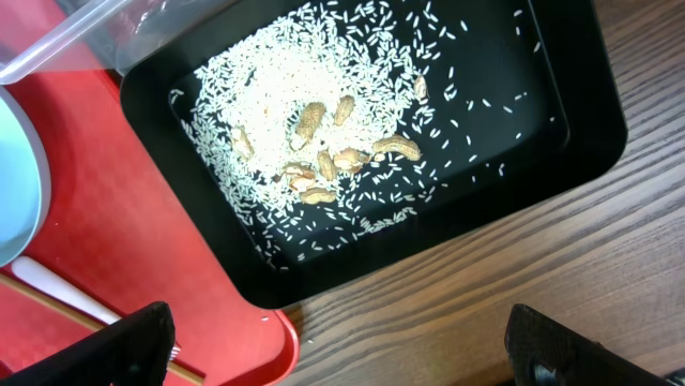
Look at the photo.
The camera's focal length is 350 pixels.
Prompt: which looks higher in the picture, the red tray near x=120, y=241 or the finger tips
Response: the red tray near x=120, y=241

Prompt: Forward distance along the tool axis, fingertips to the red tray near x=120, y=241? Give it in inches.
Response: around 6.7 inches

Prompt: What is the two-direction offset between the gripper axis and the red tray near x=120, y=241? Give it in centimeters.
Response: left 18.3 centimeters, down 8.6 centimeters

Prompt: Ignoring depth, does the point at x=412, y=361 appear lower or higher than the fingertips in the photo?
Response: lower

